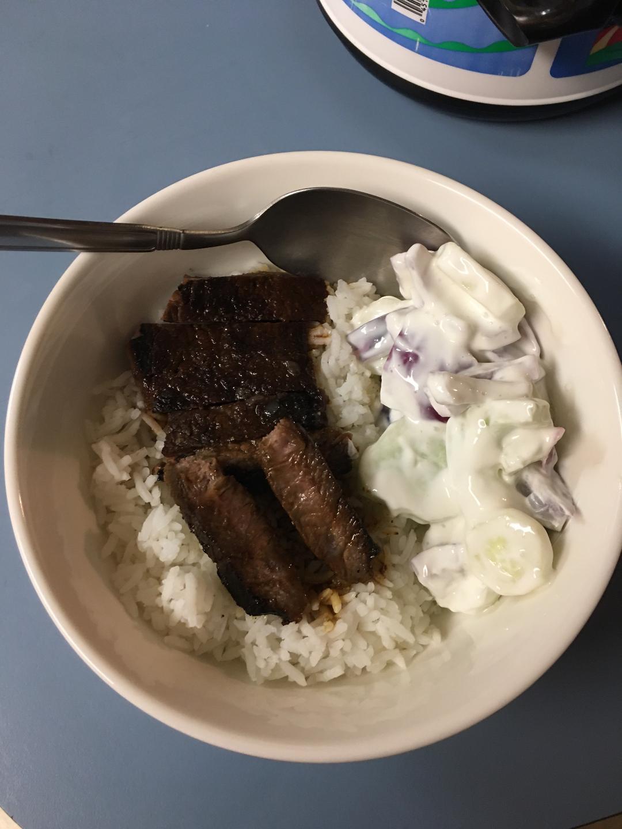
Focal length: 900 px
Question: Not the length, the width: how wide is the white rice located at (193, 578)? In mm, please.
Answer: 110 millimetres.

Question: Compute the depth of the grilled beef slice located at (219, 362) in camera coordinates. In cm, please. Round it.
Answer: 26 centimetres.

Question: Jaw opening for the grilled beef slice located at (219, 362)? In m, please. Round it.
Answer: 0.02 metres.

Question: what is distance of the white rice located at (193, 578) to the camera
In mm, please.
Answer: 242 millimetres.

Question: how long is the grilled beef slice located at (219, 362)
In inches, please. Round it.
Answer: 2 inches.

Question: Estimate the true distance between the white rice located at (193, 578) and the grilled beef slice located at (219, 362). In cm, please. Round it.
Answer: 6 centimetres.

